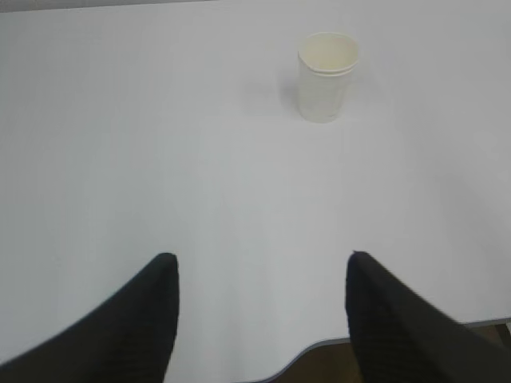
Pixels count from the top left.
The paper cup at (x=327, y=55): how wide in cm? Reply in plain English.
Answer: I'd estimate 5.7cm.
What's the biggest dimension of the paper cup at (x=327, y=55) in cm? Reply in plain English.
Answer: Probably 10.3cm.
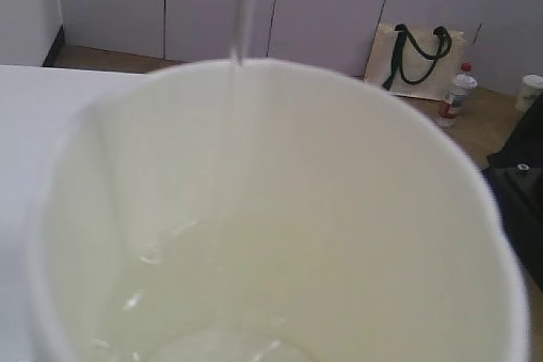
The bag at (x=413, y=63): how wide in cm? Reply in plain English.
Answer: I'd estimate 33.2cm.
